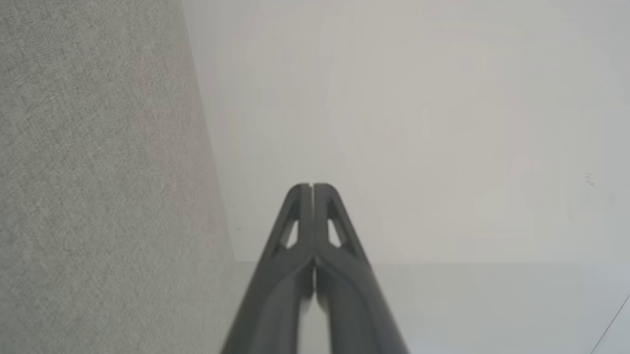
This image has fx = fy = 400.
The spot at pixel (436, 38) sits 51 cm from the camera.
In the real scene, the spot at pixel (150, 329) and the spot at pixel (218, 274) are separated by 15 cm, point to point.
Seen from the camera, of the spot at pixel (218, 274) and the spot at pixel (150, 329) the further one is the spot at pixel (218, 274).
